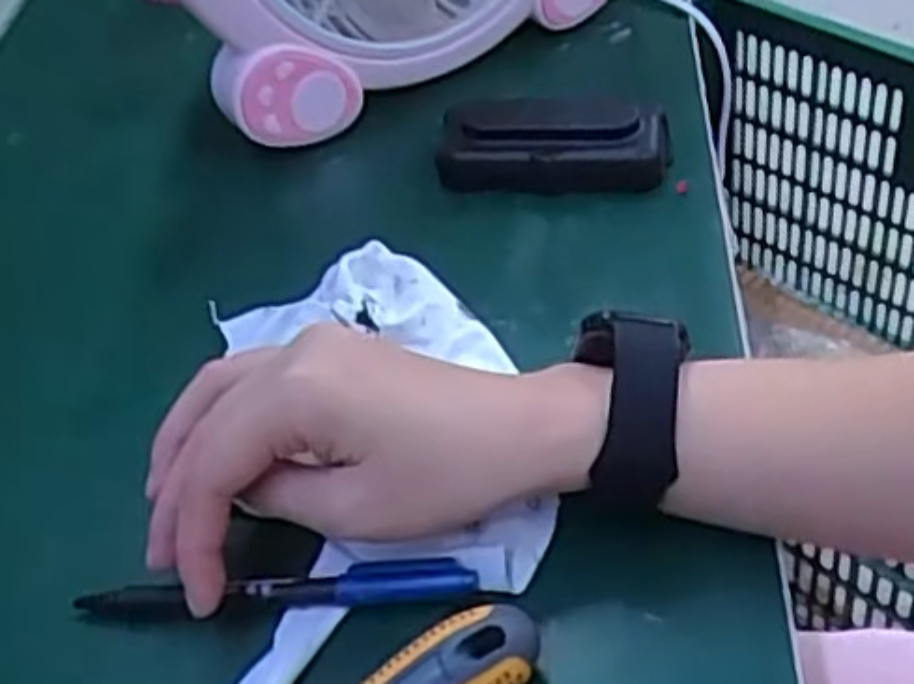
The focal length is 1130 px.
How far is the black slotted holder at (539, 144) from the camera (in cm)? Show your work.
Opposite edges: (438, 146), (670, 144)
Actual size parallel to the image plane ≈ 11.2 cm
Size in the image = √((670 − 438)² + (146 − 144)²) = 232 px
Distance = focal length × actual size / size in the image = 1130 × 11.2 / 232 = 54.6 cm
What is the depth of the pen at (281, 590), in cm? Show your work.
Opposite edges: (77, 608), (479, 575)
Actual size parallel to the image plane ≈ 13.5 cm
Size in the image = √((479 − 77)² + (608 − 575)²) = 403 px
Distance = focal length × actual size / size in the image = 1130 × 13.5 / 403 = 37.9 cm
